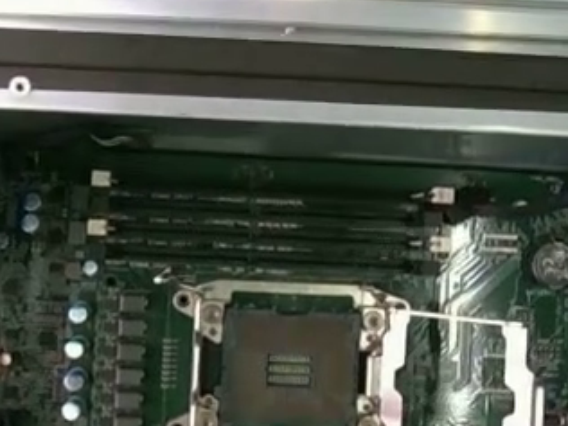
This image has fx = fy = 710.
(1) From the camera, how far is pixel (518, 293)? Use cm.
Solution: Depth: 32.0 centimeters.
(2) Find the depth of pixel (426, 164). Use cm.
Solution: Roughly 31.4 centimeters.
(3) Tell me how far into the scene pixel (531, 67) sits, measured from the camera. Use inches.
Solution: Around 6.6 inches.
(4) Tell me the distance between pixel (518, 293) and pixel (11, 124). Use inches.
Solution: It comes to 8.8 inches.
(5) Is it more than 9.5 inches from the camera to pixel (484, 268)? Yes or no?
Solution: Yes
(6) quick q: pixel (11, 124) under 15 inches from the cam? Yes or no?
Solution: Yes
